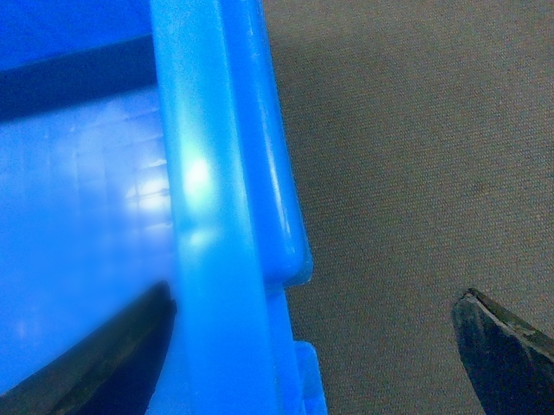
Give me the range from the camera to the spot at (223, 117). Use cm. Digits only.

6.8

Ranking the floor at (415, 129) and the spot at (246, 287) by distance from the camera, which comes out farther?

floor at (415, 129)

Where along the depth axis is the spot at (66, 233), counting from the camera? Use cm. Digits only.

24.0

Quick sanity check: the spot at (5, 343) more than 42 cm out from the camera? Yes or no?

no

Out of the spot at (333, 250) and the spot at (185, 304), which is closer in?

spot at (185, 304)

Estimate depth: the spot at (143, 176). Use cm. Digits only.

24.1

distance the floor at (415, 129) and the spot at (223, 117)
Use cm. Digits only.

20.9

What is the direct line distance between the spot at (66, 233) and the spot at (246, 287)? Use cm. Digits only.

22.7

